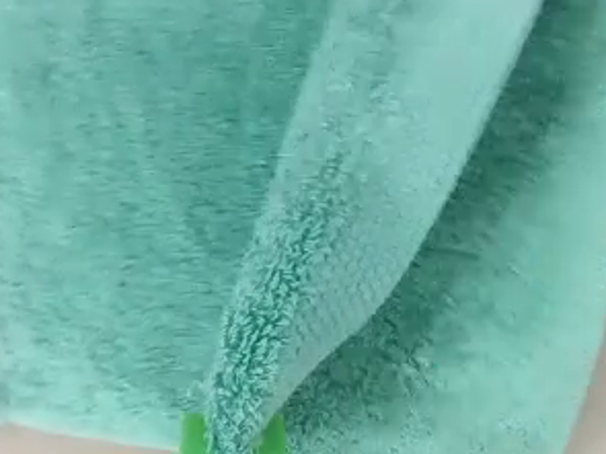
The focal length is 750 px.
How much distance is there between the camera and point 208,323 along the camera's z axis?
20.9 cm

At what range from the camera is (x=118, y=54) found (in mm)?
195

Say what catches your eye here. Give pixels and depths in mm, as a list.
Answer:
- towel [257,83]: 191 mm

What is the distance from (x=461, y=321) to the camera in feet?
0.64

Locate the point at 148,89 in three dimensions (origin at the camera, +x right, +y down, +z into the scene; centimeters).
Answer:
(-4.1, -3.7, 19.6)

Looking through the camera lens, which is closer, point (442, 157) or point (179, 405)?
point (442, 157)

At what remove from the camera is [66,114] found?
201 mm

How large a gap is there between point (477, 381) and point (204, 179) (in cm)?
9.2

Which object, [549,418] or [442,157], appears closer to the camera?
[442,157]

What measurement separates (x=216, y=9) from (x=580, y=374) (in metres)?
0.14

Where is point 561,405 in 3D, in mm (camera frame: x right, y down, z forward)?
(74, 49, 199)

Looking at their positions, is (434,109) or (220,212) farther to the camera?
(220,212)

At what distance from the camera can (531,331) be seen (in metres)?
0.19

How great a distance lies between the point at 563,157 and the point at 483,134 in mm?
22

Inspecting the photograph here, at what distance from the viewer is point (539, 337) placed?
194mm

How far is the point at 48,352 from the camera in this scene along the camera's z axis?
0.22 m

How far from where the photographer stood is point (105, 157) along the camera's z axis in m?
0.20

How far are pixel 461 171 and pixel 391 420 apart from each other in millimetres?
71
